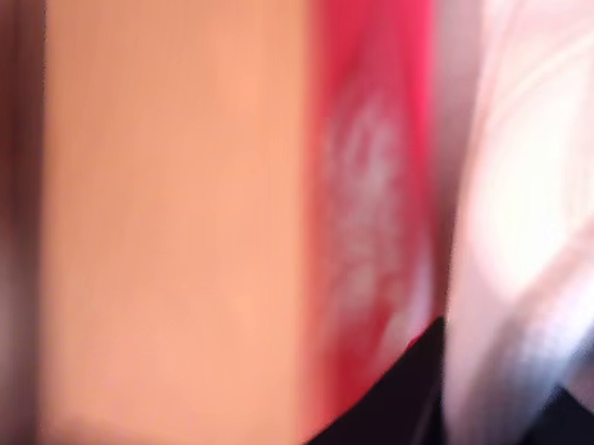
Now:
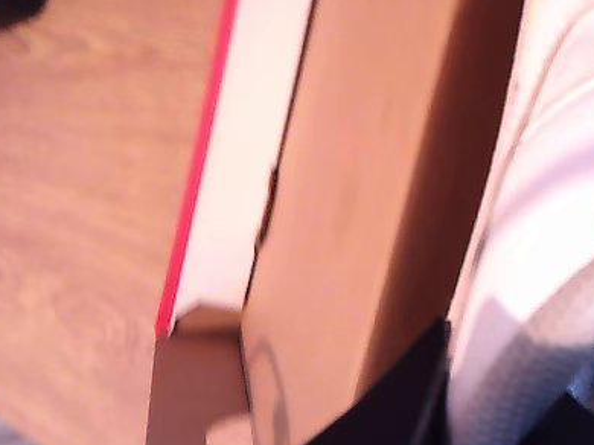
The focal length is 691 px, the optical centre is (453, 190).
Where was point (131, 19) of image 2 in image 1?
out of view
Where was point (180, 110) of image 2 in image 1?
out of view
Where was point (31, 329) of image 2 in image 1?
out of view
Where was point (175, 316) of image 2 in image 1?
out of view
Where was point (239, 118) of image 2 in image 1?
out of view
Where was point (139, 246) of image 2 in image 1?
out of view
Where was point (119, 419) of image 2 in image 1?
out of view
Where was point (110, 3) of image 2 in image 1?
out of view
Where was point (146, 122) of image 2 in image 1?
out of view
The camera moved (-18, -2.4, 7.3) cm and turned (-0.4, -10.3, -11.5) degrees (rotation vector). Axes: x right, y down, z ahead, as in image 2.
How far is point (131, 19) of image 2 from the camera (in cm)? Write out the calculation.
Same point in image 1: out of view, so can't triangulate
Depth by eye: about 47.0 cm
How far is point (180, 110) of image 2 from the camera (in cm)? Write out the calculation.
Same point in image 1: out of view, so can't triangulate
Depth by eye: about 43.5 cm
